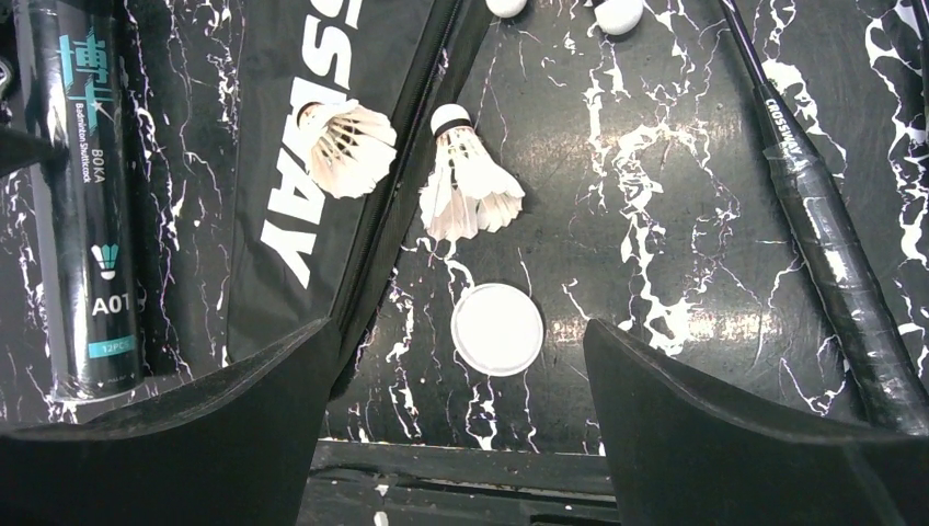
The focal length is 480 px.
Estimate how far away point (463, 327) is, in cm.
34.5
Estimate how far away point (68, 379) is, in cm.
40.7
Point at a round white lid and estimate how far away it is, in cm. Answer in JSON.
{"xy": [496, 330], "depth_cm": 33.7}
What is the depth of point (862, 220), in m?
0.259
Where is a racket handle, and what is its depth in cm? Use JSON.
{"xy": [833, 241], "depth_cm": 24.4}
